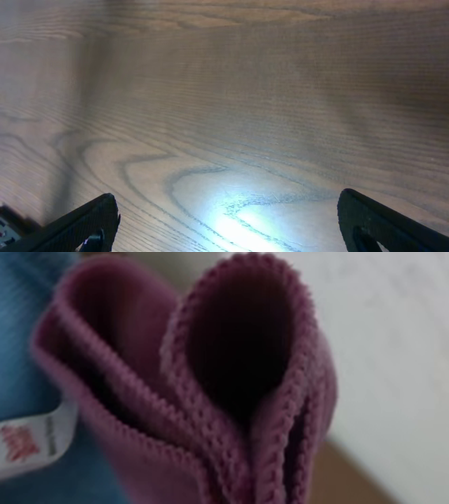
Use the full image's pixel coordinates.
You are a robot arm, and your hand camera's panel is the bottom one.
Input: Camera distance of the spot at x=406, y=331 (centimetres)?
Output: It's roughly 29.4 centimetres from the lens.
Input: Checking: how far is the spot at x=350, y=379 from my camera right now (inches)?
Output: Approximately 13.7 inches.
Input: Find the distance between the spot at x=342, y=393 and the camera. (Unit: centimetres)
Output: Roughly 36.3 centimetres.
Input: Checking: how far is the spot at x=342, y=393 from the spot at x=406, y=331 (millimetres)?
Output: I'd say 87 millimetres.
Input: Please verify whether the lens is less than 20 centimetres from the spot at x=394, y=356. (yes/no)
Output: no
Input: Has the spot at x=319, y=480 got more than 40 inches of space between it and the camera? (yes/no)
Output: no
